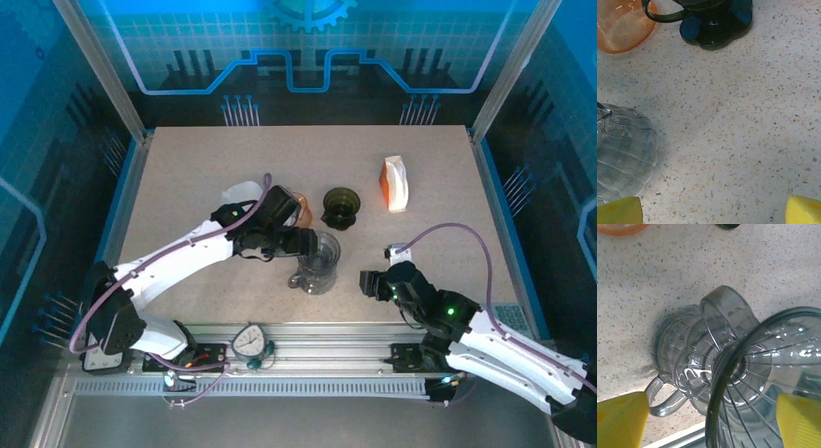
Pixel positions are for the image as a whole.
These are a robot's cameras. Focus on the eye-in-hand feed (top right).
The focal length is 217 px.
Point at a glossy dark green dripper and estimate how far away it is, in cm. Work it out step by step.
Location: (709, 15)
Edges: (654, 21), (751, 21)
Size in the image = 751 - 654 = 97 px
Actual size: about 11.1 cm
Depth = focal length * actual size / size in the image = 217 * 11.1 / 97 = 24.8 cm
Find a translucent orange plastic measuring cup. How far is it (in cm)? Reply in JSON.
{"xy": [616, 20], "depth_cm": 33.9}
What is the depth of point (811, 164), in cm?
18.6
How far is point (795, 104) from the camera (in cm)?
21.0
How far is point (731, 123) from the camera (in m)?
0.220
